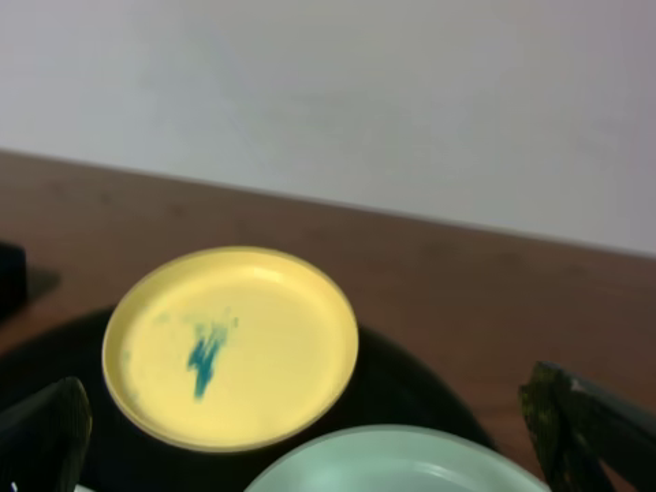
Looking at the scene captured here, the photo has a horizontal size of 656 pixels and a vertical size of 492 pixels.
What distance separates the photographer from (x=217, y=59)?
572 millimetres

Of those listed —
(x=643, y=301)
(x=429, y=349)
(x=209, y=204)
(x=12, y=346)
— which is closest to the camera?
(x=12, y=346)

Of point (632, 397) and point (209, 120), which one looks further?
point (209, 120)

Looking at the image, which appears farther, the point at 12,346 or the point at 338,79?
the point at 338,79

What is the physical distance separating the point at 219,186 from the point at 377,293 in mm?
323

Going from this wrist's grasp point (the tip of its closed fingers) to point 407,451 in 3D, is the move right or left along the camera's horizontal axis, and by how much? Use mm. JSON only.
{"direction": "right", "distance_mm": 54}

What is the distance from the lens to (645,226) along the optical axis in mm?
582

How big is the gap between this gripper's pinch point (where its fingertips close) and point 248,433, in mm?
205

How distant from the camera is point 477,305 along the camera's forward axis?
1.477 feet

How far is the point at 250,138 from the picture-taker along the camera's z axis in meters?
0.614

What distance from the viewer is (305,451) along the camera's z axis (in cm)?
25.6

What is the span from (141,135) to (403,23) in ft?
1.320

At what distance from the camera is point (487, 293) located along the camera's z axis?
473 millimetres

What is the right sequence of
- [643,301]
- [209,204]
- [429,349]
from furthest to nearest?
[209,204] → [643,301] → [429,349]

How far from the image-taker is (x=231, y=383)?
0.308 metres

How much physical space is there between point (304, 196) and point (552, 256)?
1.080 feet

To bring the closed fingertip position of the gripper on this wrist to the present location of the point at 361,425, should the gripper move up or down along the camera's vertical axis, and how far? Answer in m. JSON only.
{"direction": "down", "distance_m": 0.086}

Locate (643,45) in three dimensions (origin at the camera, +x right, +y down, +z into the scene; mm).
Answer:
(336, -215, 497)

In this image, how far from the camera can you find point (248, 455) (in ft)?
0.890

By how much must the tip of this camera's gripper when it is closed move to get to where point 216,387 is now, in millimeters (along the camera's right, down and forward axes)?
(-70, 64, 209)

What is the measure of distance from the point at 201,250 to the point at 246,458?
0.866ft

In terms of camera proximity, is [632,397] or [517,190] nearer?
[632,397]

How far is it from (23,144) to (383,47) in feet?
1.977

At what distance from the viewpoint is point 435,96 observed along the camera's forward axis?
21.36 inches

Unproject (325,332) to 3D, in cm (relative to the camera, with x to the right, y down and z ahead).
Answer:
(-0.2, 6.8, 34.9)

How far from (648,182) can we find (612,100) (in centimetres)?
11.3

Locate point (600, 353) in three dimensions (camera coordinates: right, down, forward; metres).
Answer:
(0.238, 0.094, 0.405)
